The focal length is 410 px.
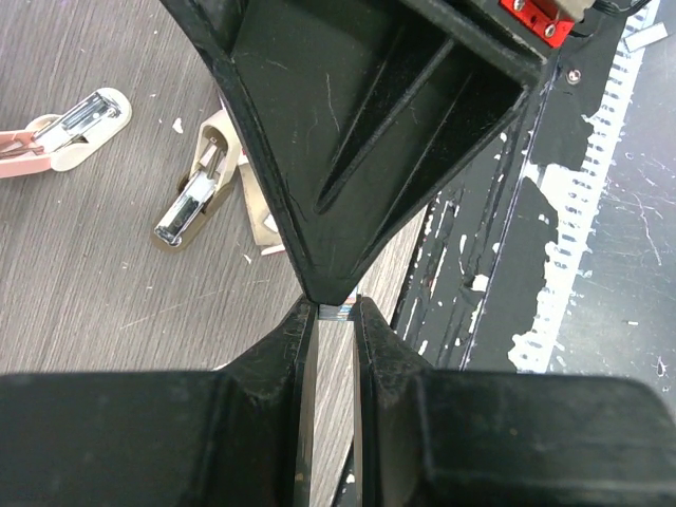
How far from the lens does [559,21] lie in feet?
0.25

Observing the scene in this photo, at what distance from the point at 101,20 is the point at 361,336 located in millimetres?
311

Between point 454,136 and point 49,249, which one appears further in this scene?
point 49,249

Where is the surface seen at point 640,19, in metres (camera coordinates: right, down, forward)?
(0.241, -0.188, 0.328)

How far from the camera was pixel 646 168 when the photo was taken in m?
0.33

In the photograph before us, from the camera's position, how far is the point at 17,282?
28.3 centimetres

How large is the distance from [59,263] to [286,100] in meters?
0.28

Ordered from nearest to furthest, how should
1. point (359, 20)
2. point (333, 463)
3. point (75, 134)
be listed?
point (359, 20)
point (75, 134)
point (333, 463)

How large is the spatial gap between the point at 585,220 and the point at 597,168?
42mm

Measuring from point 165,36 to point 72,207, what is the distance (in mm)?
137

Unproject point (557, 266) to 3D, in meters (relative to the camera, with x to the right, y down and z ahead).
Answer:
(0.171, 0.009, 0.323)

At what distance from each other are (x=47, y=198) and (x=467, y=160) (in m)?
0.30

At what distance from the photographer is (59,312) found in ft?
0.94

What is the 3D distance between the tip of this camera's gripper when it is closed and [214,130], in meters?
0.14

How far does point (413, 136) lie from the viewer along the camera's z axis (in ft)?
0.33

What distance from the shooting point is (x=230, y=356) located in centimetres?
29.9

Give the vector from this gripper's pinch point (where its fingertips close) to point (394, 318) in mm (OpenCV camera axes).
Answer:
(45, 31, 165)

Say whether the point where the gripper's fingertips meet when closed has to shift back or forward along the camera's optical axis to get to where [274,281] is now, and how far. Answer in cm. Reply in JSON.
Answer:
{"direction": "forward", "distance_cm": 15.2}

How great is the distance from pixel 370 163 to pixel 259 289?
217 millimetres

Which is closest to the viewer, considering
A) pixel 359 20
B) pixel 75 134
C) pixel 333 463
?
pixel 359 20

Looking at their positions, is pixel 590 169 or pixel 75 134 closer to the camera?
pixel 75 134

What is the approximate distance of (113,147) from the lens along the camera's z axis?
28.9 cm

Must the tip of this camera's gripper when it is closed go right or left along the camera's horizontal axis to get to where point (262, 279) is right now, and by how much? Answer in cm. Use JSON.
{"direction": "left", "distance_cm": 5.3}

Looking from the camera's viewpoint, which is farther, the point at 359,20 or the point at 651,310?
the point at 651,310

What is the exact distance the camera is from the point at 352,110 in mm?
90

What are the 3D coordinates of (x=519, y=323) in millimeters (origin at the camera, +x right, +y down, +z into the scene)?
(140, 53, 320)

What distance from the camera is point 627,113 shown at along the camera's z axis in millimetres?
328
